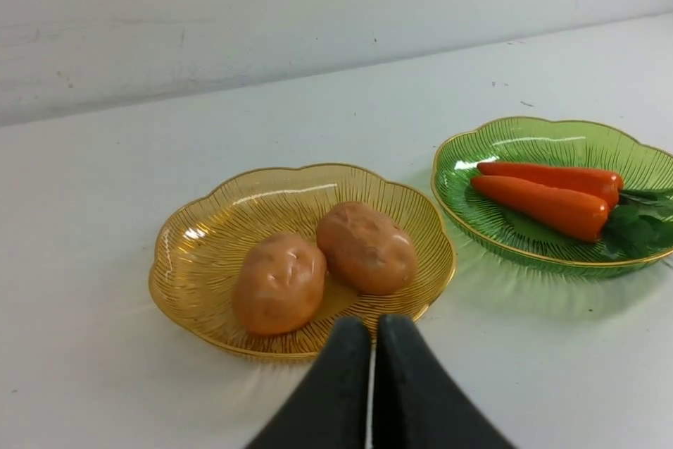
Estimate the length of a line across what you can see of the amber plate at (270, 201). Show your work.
Actual span ≈ 24.5 cm
Edges: (158, 306), (438, 211)
Apparent span = √((438 - 158)² + (306 - 211)²) = 296 px
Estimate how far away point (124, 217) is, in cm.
62.7
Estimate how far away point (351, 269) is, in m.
0.501
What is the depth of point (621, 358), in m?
0.492
